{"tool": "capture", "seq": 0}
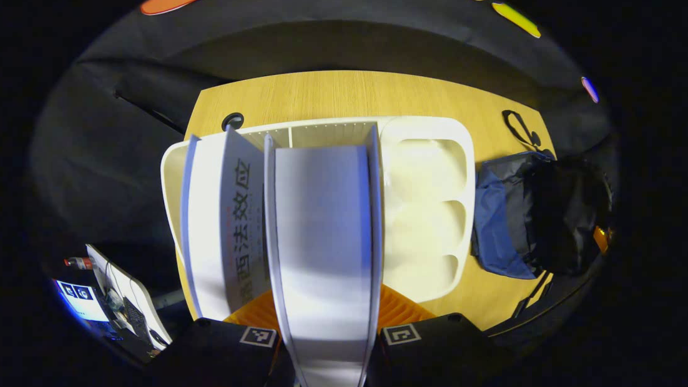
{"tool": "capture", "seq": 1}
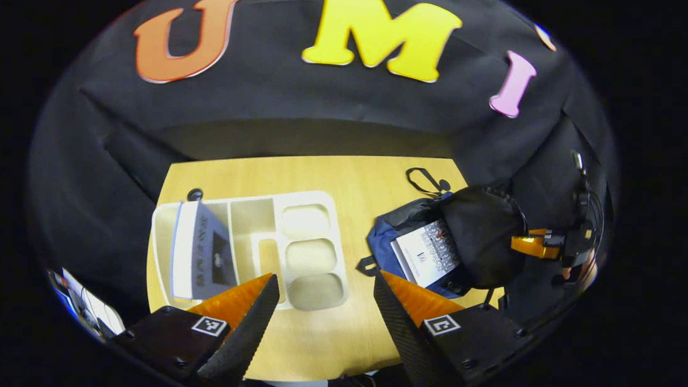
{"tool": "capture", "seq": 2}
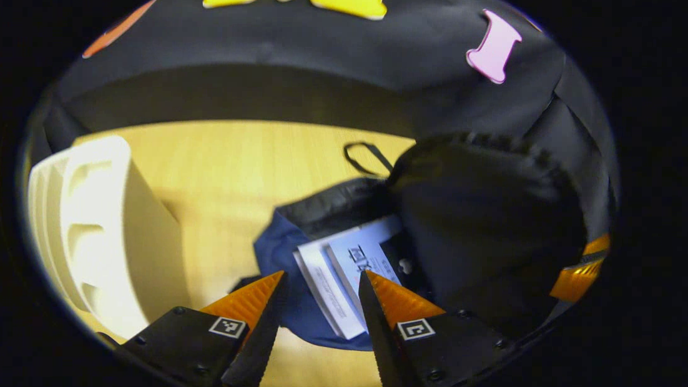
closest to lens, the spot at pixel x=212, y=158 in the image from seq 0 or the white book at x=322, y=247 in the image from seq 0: The white book at x=322, y=247 in the image from seq 0
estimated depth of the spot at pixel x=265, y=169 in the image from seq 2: 352 mm
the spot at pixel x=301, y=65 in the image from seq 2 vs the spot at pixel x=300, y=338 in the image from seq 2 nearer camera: The spot at pixel x=300, y=338 in the image from seq 2
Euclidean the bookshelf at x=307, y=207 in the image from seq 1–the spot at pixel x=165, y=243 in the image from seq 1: 310 mm
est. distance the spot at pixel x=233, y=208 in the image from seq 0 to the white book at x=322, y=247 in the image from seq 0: 70 mm
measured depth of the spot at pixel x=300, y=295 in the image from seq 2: 224 mm
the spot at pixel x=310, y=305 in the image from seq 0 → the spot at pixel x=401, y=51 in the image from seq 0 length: 505 mm
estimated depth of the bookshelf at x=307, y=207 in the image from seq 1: 340 mm
